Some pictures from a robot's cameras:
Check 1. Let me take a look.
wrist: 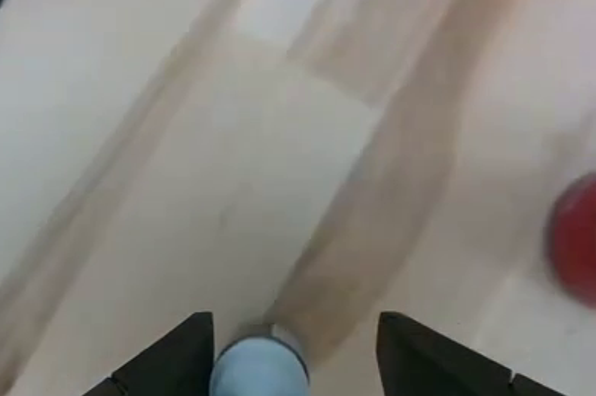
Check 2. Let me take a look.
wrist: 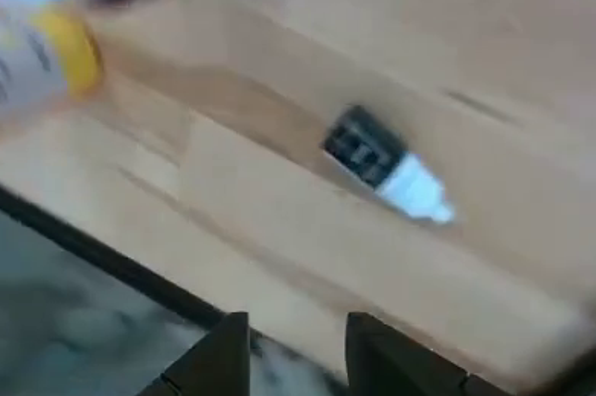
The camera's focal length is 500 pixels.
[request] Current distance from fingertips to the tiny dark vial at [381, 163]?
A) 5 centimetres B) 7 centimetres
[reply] B
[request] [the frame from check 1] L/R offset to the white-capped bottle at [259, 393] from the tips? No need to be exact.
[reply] left 1 centimetre
